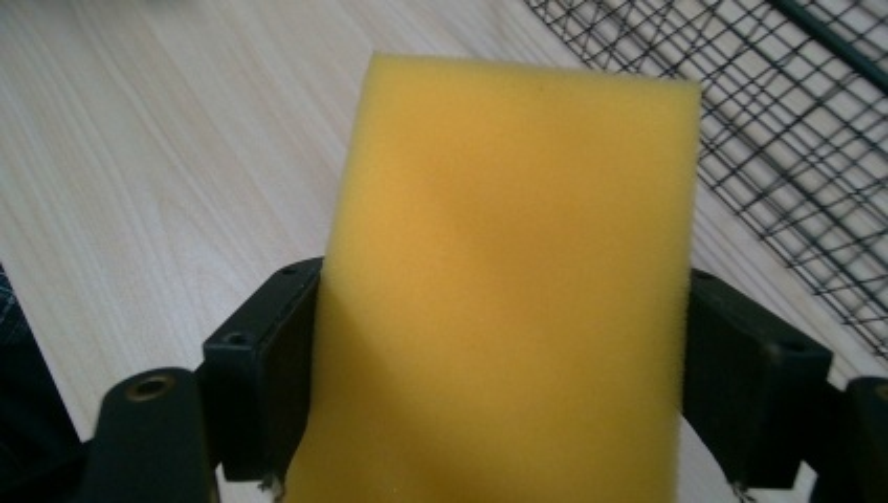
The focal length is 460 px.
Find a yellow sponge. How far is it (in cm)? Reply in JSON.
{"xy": [503, 294], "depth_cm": 8.2}
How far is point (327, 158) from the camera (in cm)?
20.1
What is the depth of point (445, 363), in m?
0.082
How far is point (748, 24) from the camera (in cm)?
20.5
